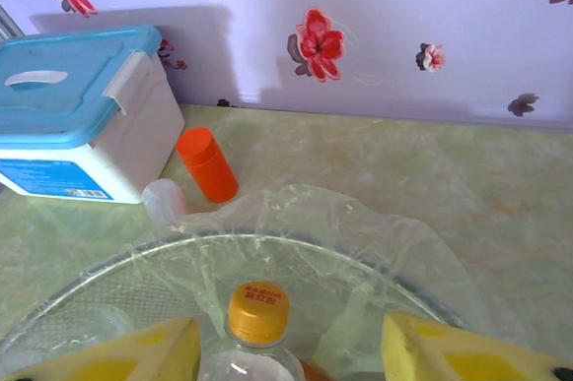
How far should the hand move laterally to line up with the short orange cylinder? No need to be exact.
left: 10 cm

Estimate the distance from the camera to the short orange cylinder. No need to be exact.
approx. 49 cm

